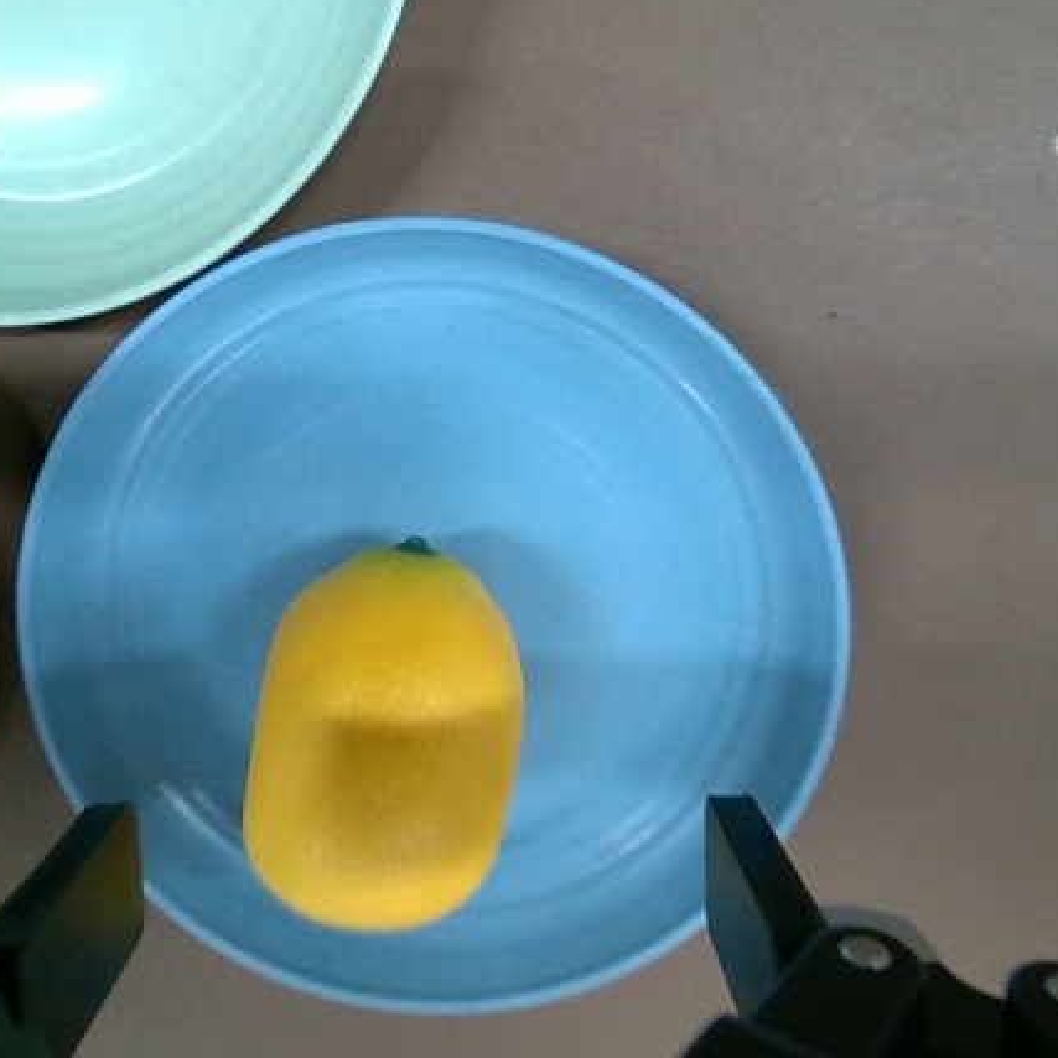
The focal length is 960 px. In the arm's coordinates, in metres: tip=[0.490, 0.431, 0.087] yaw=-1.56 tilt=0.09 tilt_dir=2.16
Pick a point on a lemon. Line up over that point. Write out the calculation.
Lemon: pixel (390, 722)
Spot straight below the gripper: (440, 749)
Error right in the picture ≈ -0.009 m
Error up in the picture ≈ 0.006 m
Picture right, in the arm's axes = (cos(yaw), sin(yaw)) = (cos(-1.56), sin(-1.56)) = (0.011, -1.000)
Picture up, in the arm's axes = (-sin(yaw), cos(yaw)) = (1.000, 0.011)
Move = error right × picture right + error up × picture up = -0.009 × (0.011, -1.000) + 0.006 × (1.000, 0.011) = (0.006, 0.009) m
New position = tip + move = (0.490, 0.431) + (0.006, 0.009) = (0.496, 0.440) m
Distance to move = √(0.006² + 0.009²) = 0.011 m
Lined up to begin with (within 0.02 m)? 0.011 < 0.02, so yes
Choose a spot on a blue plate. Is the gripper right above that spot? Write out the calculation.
Blue plate: pixel (489, 390)
Spot straight below the gripper: (440, 749)
Error right in the picture ≈ 0.008 m
Error up in the picture ≈ 0.067 m
Picture right, in the arm's axes = (cos(yaw), sin(yaw)) = (cos(-1.56), sin(-1.56)) = (0.011, -1.000)
Picture up, in the arm's axes = (-sin(yaw), cos(yaw)) = (1.000, 0.011)
Move = error right × picture right + error up × picture up = 0.008 × (0.011, -1.000) + 0.067 × (1.000, 0.011) = (0.067, -0.007) m
New position = tip + move = (0.490, 0.431) + (0.067, -0.007) = (0.557, 0.424) m
Distance to move = √(0.067² + (-0.007)²) = 0.067 m
Lined up (within 0.02 m)? 0.067 ≥ 0.02, so no
